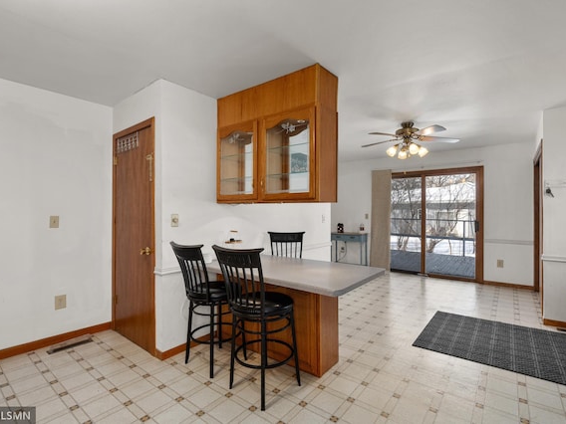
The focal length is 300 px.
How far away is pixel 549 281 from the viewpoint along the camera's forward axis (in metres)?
3.31

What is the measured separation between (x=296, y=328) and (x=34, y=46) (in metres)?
2.86

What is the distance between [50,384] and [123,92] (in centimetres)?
256

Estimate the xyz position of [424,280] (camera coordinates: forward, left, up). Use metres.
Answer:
(5.54, -2.67, -1.28)

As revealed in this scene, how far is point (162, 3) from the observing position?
1.68 metres

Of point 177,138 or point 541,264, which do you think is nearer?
point 177,138

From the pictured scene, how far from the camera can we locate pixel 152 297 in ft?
9.00

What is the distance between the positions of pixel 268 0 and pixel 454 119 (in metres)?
3.08

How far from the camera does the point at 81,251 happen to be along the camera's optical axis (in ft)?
10.3

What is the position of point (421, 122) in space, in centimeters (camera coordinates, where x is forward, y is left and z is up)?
(386, -181, 116)

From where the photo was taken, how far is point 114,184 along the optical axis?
131 inches

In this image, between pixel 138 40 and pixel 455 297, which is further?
pixel 455 297

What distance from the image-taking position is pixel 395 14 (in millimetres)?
1721

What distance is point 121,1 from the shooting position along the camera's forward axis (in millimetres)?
1665

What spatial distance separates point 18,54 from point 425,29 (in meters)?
2.89

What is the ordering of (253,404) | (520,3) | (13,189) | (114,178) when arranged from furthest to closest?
(114,178), (13,189), (253,404), (520,3)

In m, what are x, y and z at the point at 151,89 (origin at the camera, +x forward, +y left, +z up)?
(2.76, 1.19, 1.12)

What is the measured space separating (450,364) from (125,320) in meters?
3.15

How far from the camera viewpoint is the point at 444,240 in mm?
5702

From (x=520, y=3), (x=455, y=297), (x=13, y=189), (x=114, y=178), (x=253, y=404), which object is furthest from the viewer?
(x=455, y=297)

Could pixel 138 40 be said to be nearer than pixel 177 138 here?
Yes

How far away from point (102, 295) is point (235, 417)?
2.20 meters

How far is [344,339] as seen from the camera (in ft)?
9.93
